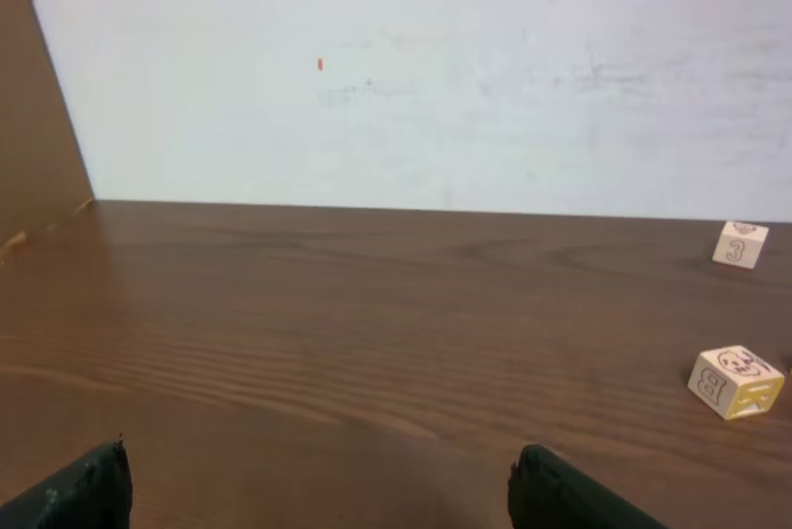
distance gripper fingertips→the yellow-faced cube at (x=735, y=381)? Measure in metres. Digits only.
0.315
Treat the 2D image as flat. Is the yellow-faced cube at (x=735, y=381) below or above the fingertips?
above
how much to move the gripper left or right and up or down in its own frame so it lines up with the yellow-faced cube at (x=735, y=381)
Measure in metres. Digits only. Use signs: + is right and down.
[0.240, 0.106]
